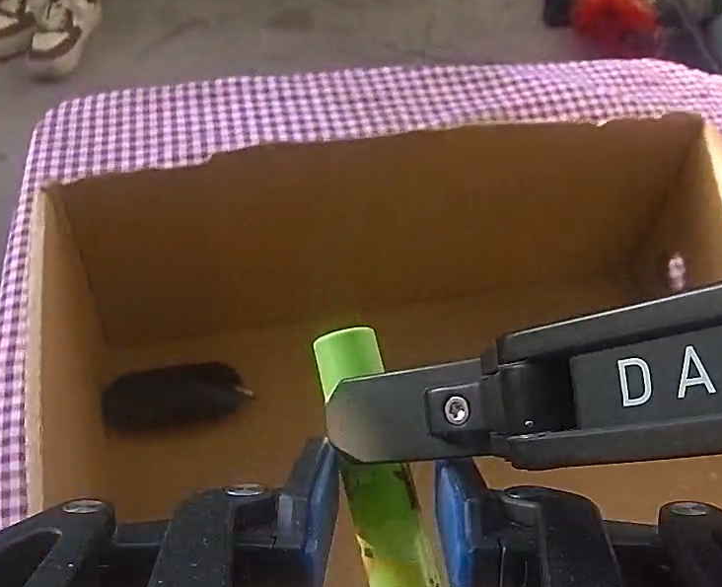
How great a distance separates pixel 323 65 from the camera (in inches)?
50.89

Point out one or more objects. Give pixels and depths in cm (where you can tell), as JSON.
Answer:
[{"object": "purple-checked cloth", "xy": [288, 109], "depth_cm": 47.4}, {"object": "green tube", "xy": [387, 523], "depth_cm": 13.8}, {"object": "open cardboard box", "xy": [71, 326]}]

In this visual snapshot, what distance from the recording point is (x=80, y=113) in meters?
0.453

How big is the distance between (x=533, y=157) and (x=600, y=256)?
9.1 centimetres

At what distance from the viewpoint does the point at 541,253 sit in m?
0.360

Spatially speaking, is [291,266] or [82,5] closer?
[291,266]

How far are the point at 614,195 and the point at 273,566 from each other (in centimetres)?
28.9

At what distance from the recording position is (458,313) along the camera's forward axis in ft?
1.201

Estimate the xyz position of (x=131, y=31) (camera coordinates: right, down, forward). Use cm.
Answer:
(-44.6, -50.4, 132.0)

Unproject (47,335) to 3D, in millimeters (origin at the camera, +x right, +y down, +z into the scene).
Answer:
(-102, 14, 227)

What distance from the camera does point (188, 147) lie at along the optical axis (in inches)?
17.30

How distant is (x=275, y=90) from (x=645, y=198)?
26.0 cm

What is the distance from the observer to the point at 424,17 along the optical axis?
1.433 m

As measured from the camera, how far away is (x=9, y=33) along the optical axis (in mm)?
1212

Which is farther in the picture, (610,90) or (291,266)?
(610,90)

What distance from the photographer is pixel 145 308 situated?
0.323 meters

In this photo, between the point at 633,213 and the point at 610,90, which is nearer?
the point at 633,213
